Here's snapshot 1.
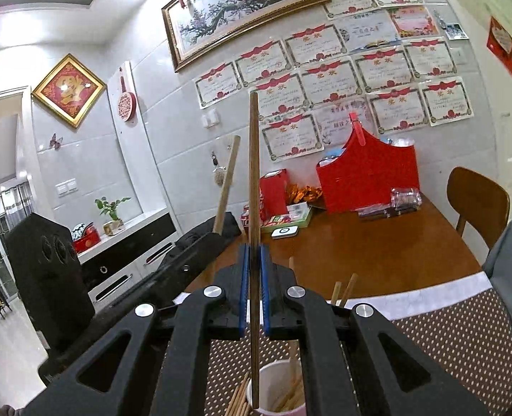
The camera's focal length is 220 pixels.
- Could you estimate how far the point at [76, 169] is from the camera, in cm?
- Approximately 114.5 cm
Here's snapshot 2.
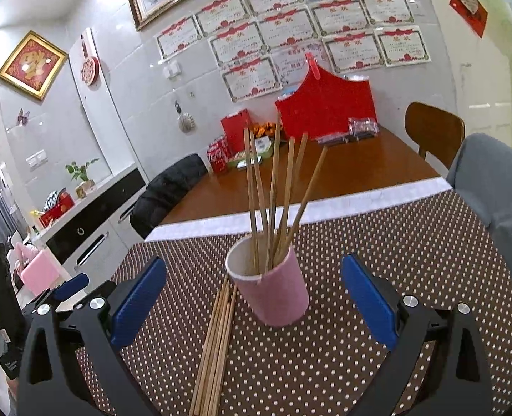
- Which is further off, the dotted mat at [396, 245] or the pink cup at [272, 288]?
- The dotted mat
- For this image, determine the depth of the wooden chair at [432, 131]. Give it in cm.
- Approximately 58.7 cm
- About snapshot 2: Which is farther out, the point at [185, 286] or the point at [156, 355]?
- The point at [185, 286]
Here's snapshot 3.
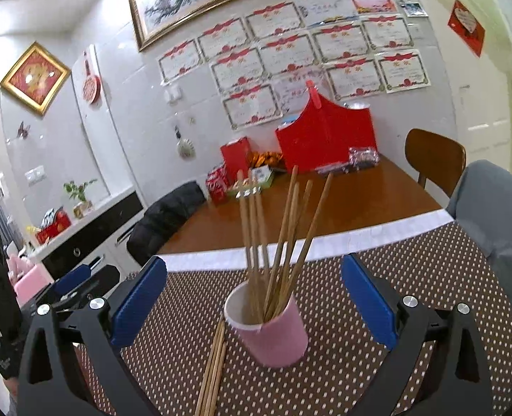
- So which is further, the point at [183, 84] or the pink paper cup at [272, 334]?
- The point at [183, 84]
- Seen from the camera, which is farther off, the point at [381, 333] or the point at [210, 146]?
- The point at [210, 146]
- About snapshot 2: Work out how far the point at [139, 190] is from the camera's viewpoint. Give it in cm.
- Approximately 141.8 cm
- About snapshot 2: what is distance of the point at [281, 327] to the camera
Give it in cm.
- Approximately 26.6 cm
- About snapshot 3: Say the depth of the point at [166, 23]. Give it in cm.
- Approximately 85.1 cm
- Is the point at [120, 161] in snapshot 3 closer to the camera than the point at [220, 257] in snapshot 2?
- Nope
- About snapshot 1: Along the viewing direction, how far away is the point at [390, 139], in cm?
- Approximately 82.2 cm
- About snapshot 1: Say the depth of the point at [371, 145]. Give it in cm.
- Approximately 69.4 cm
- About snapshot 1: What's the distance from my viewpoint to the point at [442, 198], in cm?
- Approximately 78.7 cm
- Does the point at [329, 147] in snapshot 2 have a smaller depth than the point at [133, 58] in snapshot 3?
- Yep
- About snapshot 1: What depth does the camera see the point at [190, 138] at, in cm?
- Approximately 124.1 cm
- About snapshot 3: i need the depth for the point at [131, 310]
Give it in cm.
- Approximately 7.3 cm
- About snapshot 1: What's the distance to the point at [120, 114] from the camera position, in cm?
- Approximately 130.4 cm
